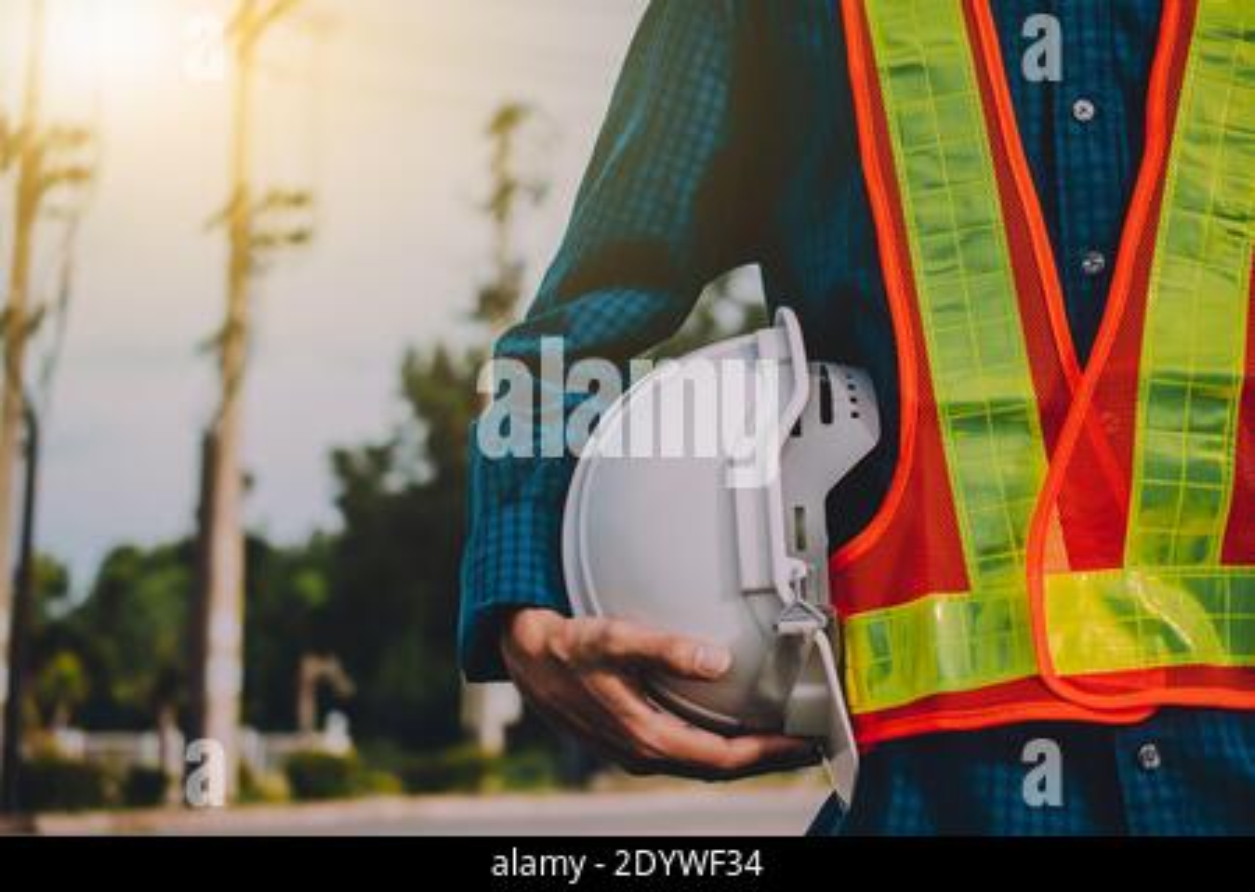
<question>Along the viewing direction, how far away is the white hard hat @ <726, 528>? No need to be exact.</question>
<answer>About 1.93 meters</answer>
